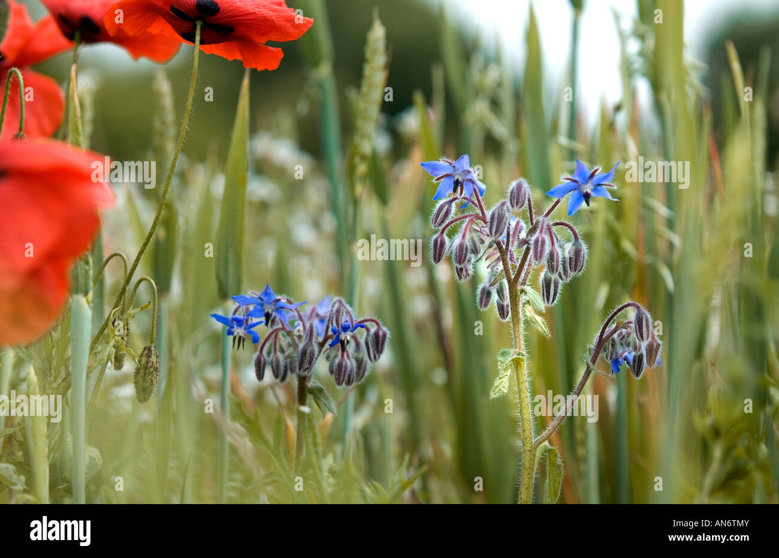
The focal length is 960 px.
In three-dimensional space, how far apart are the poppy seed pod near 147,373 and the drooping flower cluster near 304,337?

5.7 cm

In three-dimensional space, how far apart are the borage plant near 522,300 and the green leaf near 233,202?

11.7 cm

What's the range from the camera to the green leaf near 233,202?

37.2 cm

